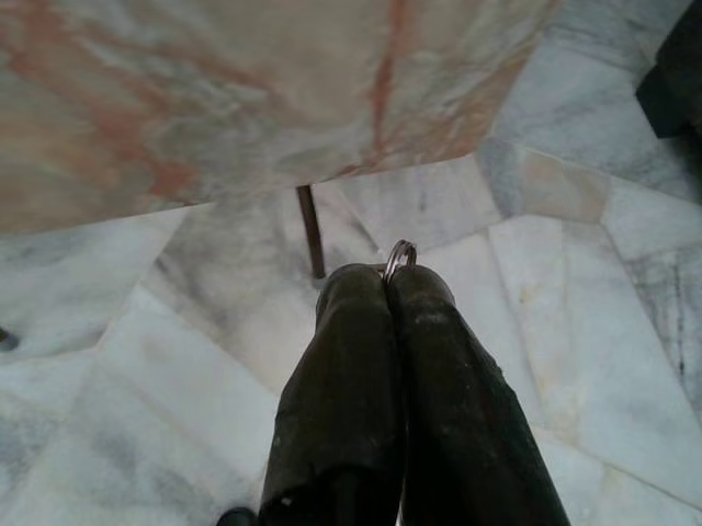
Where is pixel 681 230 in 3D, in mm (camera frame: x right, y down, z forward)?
(666, -45, 884)

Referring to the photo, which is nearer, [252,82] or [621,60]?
[252,82]

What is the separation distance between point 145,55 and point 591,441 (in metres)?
0.82

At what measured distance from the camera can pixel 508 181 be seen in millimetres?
865

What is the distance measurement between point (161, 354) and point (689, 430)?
2.909 feet

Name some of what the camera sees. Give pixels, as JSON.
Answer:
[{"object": "key ring", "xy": [399, 259]}]

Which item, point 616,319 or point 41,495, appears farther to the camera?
point 616,319

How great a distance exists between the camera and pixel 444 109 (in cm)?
45.2

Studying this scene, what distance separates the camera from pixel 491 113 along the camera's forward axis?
48.2cm

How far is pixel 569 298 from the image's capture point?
0.81m

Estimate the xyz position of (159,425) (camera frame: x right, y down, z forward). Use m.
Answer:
(-0.277, 0.253, 0.650)

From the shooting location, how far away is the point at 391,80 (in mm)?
392

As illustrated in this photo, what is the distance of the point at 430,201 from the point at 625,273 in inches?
15.74

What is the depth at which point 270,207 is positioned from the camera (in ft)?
2.58

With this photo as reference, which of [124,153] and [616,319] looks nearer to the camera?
[124,153]

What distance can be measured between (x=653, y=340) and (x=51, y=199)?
0.95m

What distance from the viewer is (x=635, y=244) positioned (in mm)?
862

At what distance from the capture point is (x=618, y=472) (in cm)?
71.7
